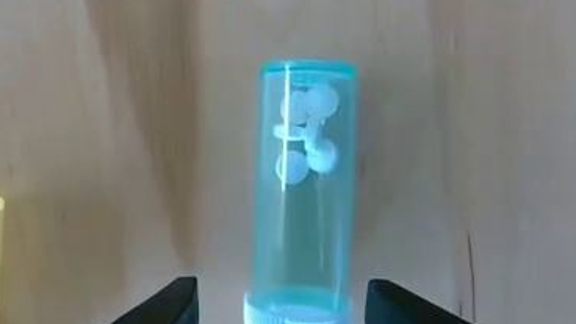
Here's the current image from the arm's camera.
TCP approach offset of the blue bottle @ (304, 223) - 0.6 cm.
wrist cam up-down from the gripper's centerline to the cap @ (299, 321) - 0.3 cm down.
alignment offset from the gripper axis to the blue bottle @ (304, 223) - 0.2 cm to the right; 1.6 cm up.
range to the cap @ (299, 321) - 10.9 cm.
